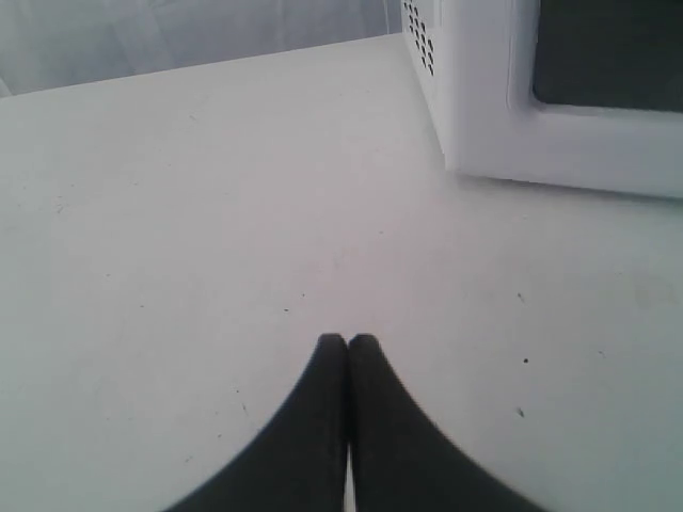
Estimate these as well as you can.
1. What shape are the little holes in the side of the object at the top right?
They look like small round or oval dots.
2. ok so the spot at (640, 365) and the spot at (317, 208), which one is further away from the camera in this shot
the spot at (317, 208)
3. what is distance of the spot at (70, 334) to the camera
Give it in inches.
approximately 11.9 in
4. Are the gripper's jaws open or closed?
Closed, or very nearly so.
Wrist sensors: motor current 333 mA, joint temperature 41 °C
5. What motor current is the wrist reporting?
333 mA
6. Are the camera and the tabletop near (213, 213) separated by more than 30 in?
no
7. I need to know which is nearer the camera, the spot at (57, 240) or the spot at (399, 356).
the spot at (399, 356)
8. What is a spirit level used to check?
It is used to check whether a surface is perfectly horizontal or vertical.
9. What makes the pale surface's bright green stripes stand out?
It has no stripes, just small dark marks.
